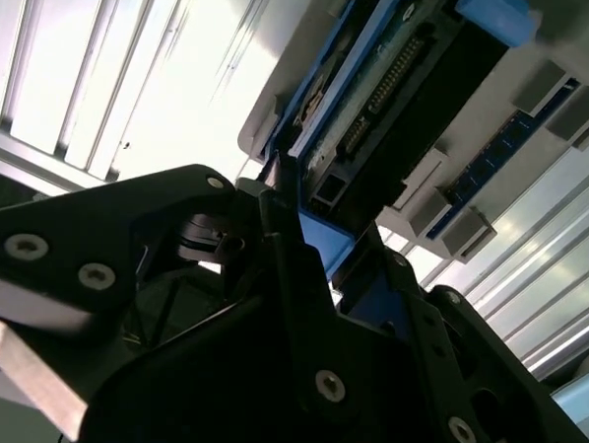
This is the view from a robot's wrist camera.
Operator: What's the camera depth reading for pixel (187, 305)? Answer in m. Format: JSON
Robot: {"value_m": 1.387}
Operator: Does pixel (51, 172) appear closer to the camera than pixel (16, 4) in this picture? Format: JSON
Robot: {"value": false}
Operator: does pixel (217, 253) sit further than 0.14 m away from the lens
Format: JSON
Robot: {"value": false}
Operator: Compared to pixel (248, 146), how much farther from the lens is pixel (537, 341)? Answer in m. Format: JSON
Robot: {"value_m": 0.122}
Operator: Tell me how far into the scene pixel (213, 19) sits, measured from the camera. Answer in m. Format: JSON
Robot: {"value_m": 0.245}
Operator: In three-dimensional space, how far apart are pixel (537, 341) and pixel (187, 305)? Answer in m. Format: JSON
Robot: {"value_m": 1.182}
